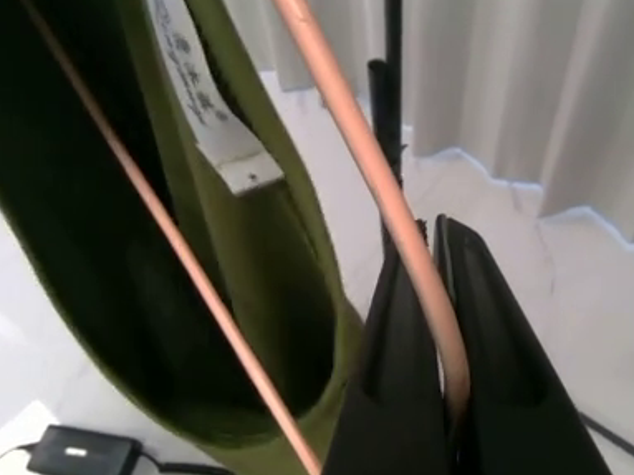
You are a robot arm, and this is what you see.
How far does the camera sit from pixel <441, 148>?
Looks like 61.6 inches.
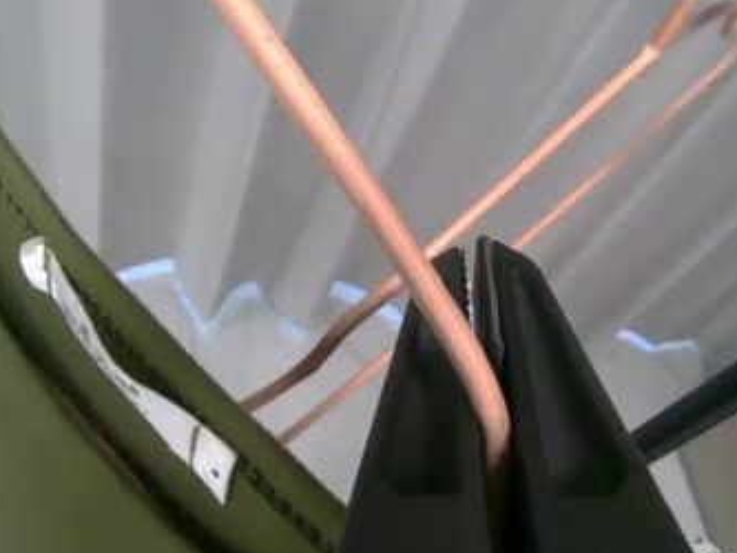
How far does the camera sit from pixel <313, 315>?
Looks like 52.1 inches.
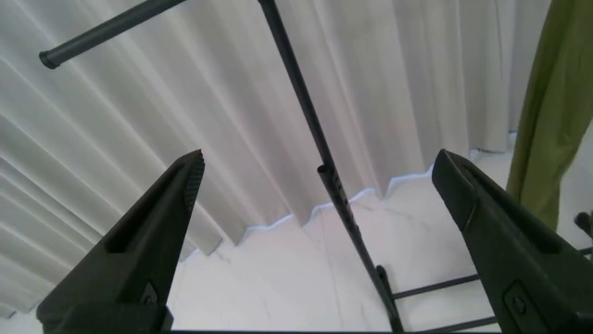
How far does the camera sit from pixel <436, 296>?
Looks like 41.2 inches.
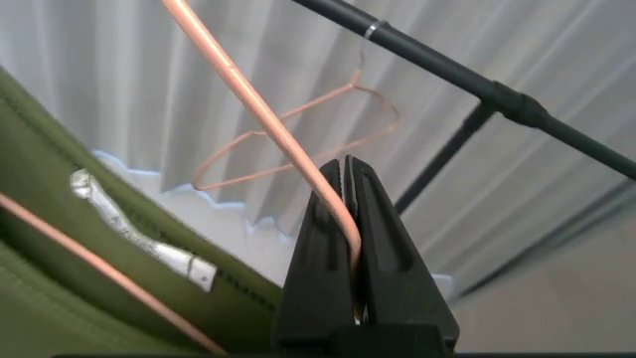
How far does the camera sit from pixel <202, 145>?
Looks like 50.9 inches.
